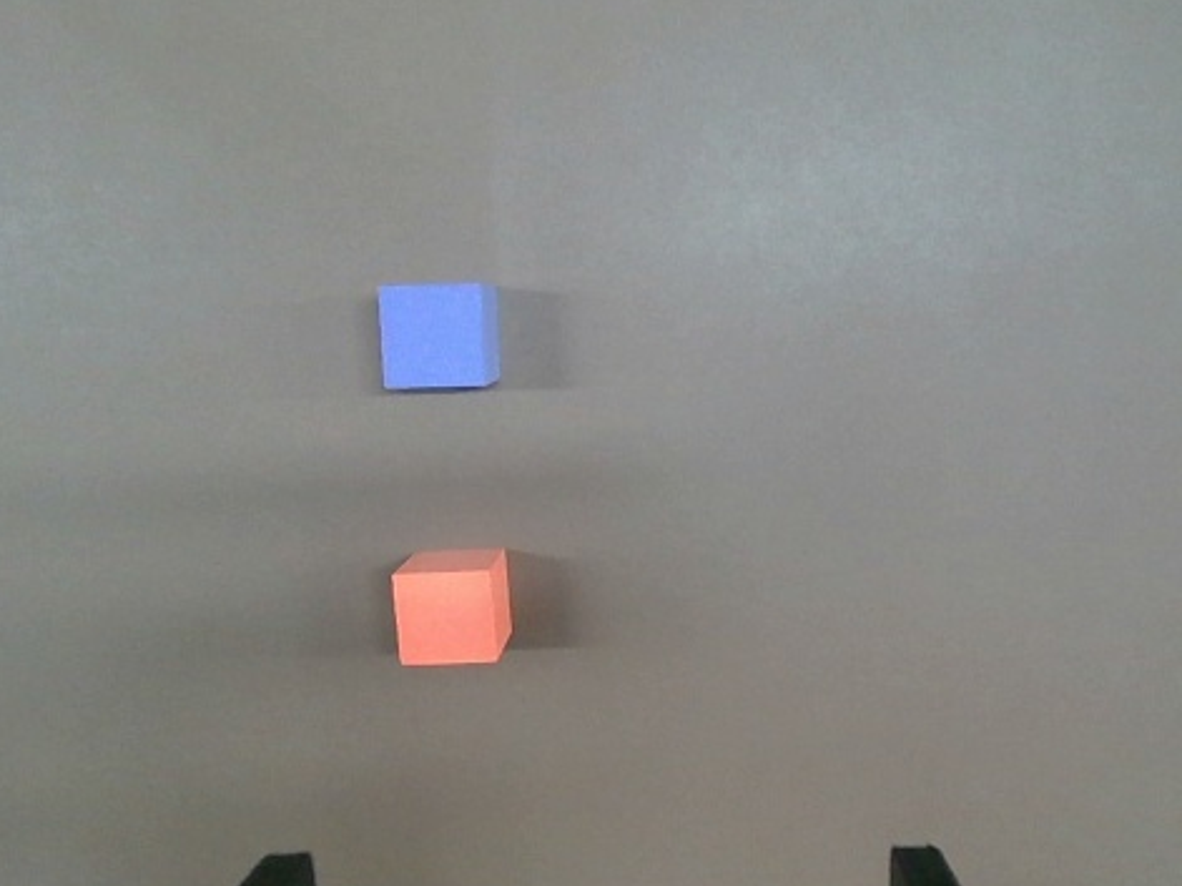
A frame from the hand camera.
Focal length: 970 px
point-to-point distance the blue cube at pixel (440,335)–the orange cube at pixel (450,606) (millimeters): 166
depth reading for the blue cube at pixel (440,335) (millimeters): 567
